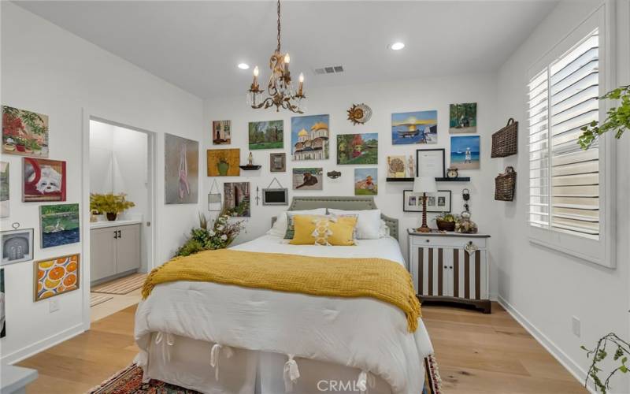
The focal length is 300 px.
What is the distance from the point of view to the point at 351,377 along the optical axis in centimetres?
163

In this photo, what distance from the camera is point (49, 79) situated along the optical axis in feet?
8.39

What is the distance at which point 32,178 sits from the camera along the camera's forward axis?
95.3 inches

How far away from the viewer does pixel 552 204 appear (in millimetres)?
2332

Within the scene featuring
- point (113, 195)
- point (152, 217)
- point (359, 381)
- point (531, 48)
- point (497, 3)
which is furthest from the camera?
point (113, 195)

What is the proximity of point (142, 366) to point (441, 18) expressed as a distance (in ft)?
11.4

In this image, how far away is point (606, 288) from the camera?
1.81 meters

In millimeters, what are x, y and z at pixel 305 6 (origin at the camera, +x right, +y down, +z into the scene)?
(-77, -1492, 2344)

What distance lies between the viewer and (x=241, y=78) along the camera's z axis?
3781 millimetres

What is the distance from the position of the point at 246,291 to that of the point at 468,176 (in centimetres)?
307

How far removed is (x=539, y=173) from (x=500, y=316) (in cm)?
153

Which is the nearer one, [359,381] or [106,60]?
[359,381]

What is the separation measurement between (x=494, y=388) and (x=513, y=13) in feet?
9.25

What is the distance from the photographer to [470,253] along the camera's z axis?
3238 mm

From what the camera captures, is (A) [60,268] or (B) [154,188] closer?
(A) [60,268]

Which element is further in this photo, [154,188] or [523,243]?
[154,188]

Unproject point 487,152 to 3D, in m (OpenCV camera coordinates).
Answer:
(2.10, -0.54, 3.64)

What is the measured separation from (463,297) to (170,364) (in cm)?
286

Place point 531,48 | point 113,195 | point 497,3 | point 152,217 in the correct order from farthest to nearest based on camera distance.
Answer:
point 113,195 > point 152,217 > point 531,48 > point 497,3

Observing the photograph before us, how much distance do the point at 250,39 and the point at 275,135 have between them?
159cm

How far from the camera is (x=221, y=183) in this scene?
4.54 m

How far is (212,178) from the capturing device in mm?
4578

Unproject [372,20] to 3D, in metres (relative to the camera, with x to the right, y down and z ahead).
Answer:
(0.49, -1.50, 2.55)
